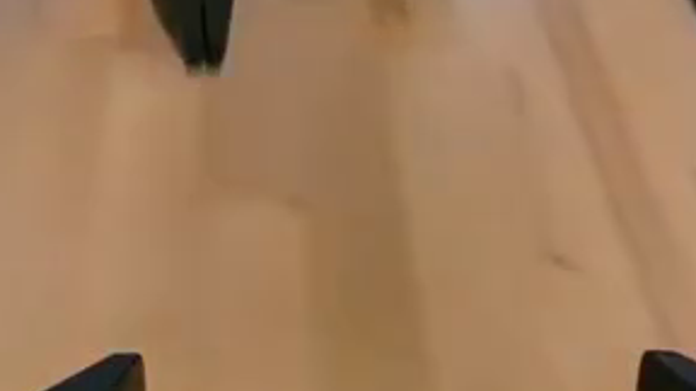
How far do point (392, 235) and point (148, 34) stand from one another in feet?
0.597

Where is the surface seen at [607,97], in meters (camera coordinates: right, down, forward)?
(0.134, -0.050, 0.418)

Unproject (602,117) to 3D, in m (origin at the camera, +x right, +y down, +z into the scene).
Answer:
(0.129, -0.039, 0.409)

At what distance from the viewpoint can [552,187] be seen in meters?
0.376

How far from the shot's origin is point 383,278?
33.6 centimetres

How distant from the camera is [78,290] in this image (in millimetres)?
322

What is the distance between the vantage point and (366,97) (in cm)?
40.7

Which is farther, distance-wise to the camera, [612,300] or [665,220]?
[665,220]

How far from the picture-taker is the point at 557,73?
42.8 centimetres

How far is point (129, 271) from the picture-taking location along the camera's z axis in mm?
330

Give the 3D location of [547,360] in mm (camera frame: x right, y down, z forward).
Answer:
(80, 67, 317)

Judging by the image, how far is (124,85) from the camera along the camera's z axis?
1.317 ft

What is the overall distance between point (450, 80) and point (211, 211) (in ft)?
0.487

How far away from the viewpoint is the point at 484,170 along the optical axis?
38.0 cm

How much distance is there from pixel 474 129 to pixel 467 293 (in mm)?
98

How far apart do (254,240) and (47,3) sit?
0.204m

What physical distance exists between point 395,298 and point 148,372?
106 mm

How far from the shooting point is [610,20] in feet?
1.507

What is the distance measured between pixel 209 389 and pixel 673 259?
0.211 meters

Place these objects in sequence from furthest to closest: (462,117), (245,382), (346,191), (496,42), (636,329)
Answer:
(496,42) → (462,117) → (346,191) → (636,329) → (245,382)

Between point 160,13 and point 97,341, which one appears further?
point 97,341

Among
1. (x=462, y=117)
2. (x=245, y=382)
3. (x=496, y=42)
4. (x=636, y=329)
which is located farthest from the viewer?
(x=496, y=42)

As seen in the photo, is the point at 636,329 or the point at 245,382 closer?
the point at 245,382
